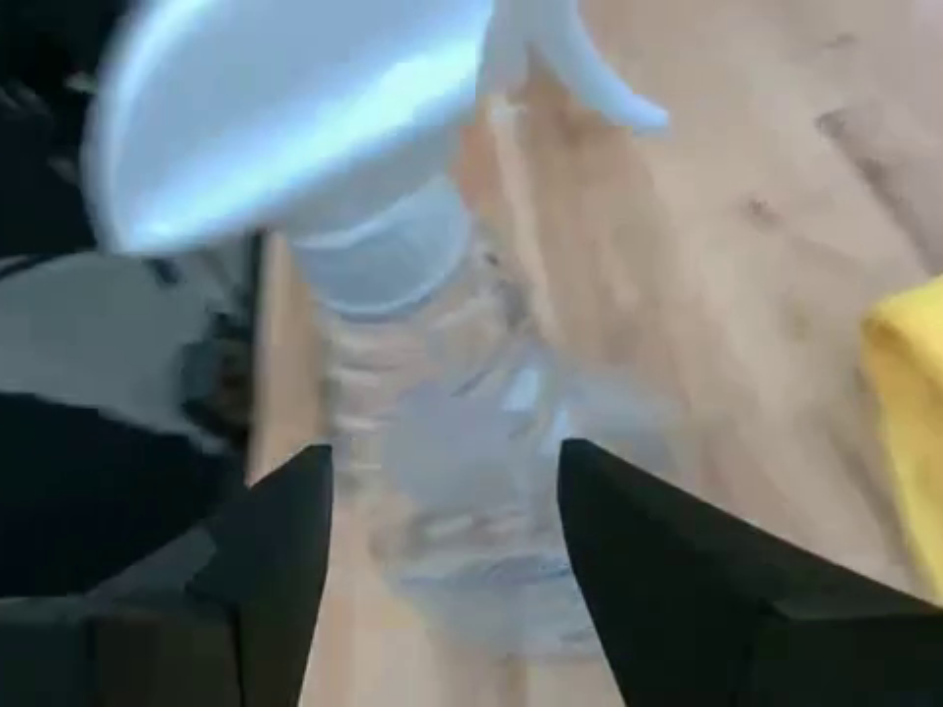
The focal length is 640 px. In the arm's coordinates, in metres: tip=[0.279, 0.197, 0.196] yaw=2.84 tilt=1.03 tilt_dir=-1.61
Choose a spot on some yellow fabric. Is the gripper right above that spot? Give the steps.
Yellow fabric: at (938, 330)
Where the gripper would land: (609, 663)
Gap right in the image ~ 0.148 m
Gap up in the image ~ 0.102 m
Image right, in the arm's axes = (cos(yaw), sin(yaw)) = (cos(2.84), sin(2.84)) = (-0.955, 0.297)
Image up, in the arm's axes = (-sin(yaw), cos(yaw)) = (-0.297, -0.955)
Move = gap right * image right + gap up * image up = 0.148 * (-0.955, 0.297) + 0.102 * (-0.297, -0.955) = (-0.172, -0.053) m
Target = tip + move = (0.279, 0.197) + (-0.172, -0.053) = (0.107, 0.144) m
Length of the move = sqrt((-0.172)**2 + (-0.053)**2) = 0.180 m
Lined up (within 0.02 m)? 0.180 >= 0.02, so no
